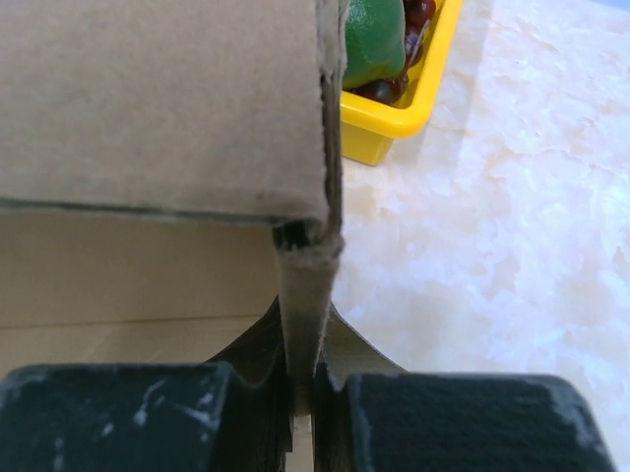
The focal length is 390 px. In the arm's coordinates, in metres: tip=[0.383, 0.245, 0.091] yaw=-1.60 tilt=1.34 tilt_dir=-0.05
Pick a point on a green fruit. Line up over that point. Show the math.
Green fruit: pixel (375, 25)
Spot straight below the gripper: (305, 291)
Gap right in the image: about 0.030 m
Gap up in the image: about 0.122 m
Image right, in the arm's axes = (cos(yaw), sin(yaw)) = (cos(-1.60), sin(-1.60)) = (-0.029, -1.000)
Image up, in the arm's axes = (-sin(yaw), cos(yaw)) = (1.000, -0.029)
Move = gap right * image right + gap up * image up = 0.030 * (-0.029, -1.000) + 0.122 * (1.000, -0.029) = (0.121, -0.034) m
Target = tip + move = (0.383, 0.245) + (0.121, -0.034) = (0.504, 0.211) m
Length of the move = sqrt(0.121^2 + (-0.034)^2) = 0.126 m
Lined up before the move (within 0.02 m)? 0.126 >= 0.02, so no
